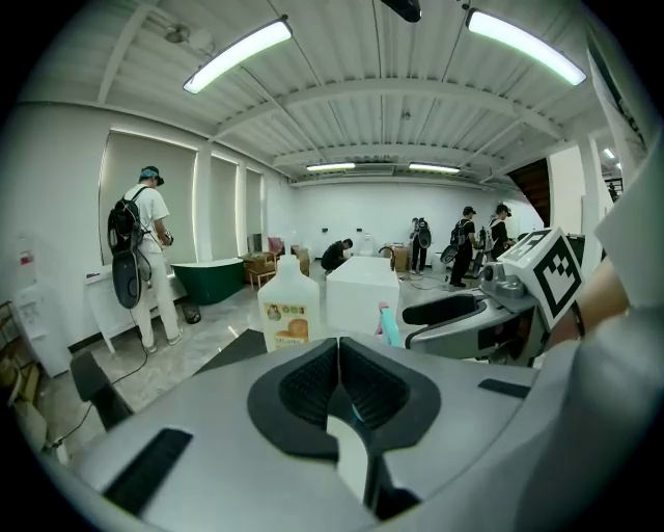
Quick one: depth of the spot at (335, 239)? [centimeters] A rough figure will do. 469 centimeters.
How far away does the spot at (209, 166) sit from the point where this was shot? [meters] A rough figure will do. 2.01 meters.
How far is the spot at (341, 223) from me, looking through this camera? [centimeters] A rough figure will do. 452 centimeters.
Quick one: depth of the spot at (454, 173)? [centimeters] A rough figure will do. 318 centimeters.
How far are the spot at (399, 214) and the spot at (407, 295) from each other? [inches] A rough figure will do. 101 inches.
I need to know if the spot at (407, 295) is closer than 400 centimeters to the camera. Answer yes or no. Yes.
